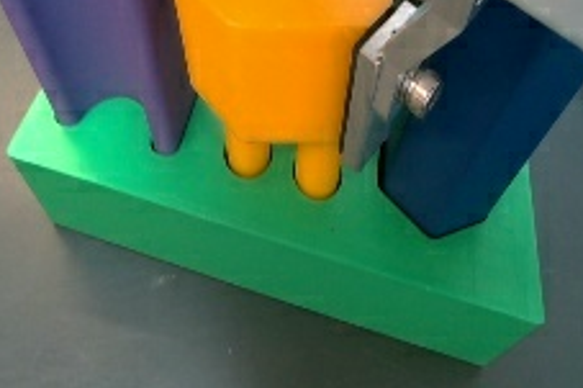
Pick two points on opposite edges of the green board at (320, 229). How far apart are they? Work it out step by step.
True size ~ 22.6 cm
Edges: (16, 165), (538, 276)
Apparent size = sqrt((538 - 16)**2 + (276 - 165)**2) = 534 px
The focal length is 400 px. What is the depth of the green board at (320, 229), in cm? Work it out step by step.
Depth = focal length * true size / apparent size = 400 * 22.6 / 534 = 16.9 cm
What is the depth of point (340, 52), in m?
0.117
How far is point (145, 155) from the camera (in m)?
0.178
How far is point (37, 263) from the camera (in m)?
0.206
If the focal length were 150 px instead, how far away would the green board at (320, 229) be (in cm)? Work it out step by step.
Depth = focal length * true size / apparent size = 150 * 22.6 / 534 = 6.3 cm
